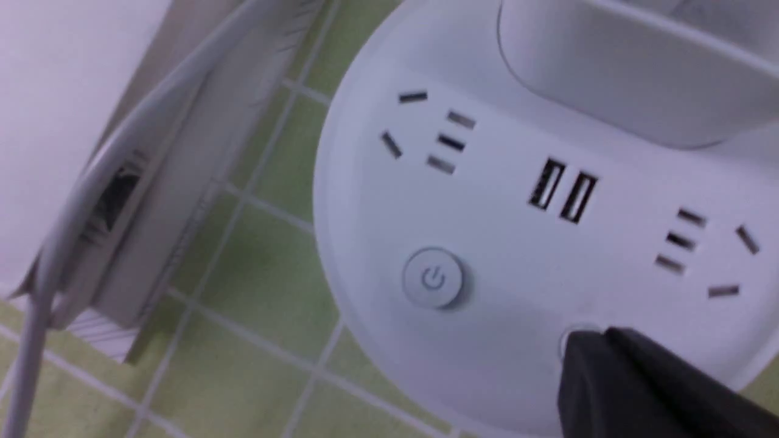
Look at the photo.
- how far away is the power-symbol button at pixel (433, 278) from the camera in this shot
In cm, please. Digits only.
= 15.3
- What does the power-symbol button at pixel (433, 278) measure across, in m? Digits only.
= 0.017
